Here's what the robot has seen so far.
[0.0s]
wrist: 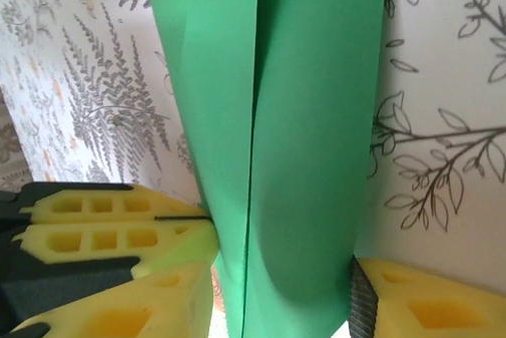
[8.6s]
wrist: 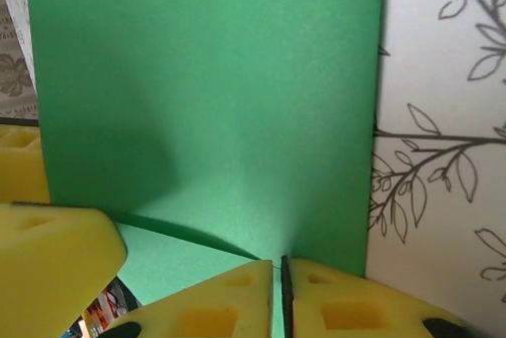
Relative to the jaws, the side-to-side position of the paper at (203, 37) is 1.6 centimeters left.
